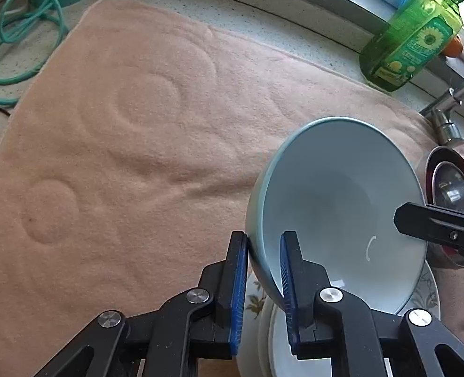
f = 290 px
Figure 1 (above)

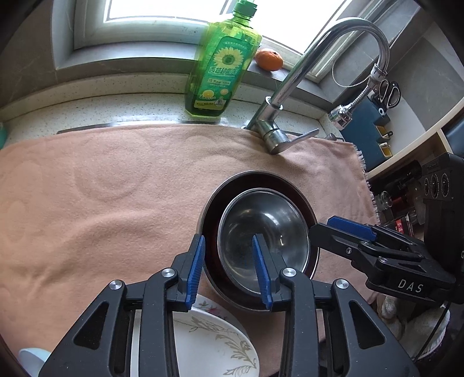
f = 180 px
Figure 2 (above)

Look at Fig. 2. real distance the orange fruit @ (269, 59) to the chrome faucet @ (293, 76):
7.6 inches
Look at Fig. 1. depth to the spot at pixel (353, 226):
6.6 inches
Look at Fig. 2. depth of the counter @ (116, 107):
10.8 inches
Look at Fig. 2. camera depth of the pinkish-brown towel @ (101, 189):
7.2 inches
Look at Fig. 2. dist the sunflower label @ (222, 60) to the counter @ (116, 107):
8.8 inches
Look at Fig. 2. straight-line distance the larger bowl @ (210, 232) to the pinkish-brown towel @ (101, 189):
6.1 inches
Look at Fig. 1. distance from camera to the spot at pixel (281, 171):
5.8 inches
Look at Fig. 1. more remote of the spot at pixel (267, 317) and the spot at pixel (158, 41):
the spot at pixel (158, 41)
